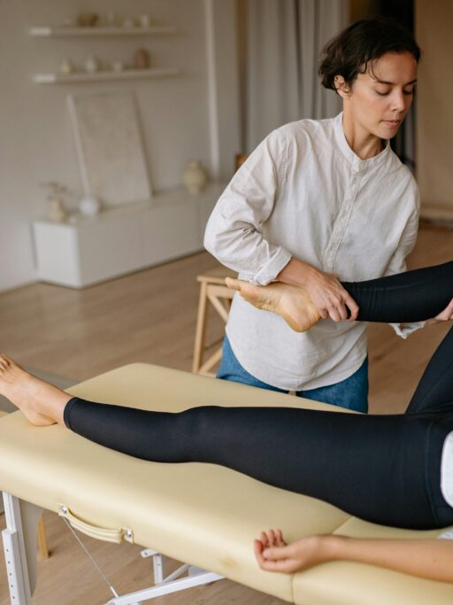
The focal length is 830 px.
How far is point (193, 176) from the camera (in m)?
5.250
